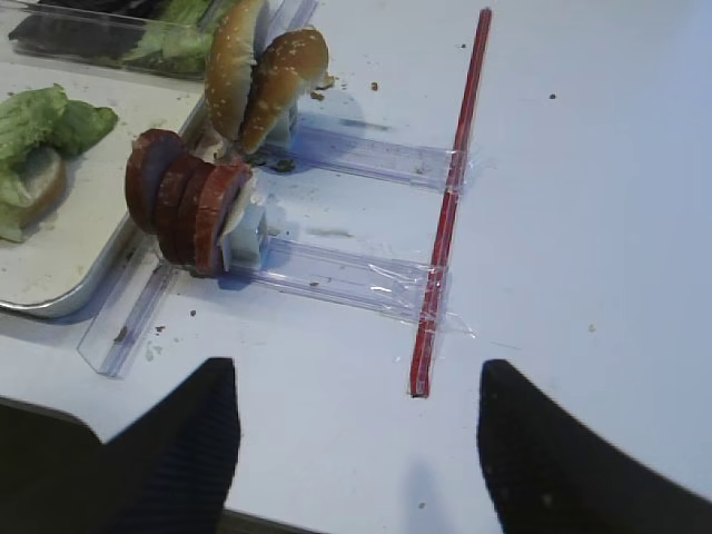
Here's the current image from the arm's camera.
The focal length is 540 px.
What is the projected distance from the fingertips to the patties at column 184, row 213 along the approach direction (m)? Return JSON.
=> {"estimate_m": 0.187}
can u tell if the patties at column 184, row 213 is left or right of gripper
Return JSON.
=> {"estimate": "left"}
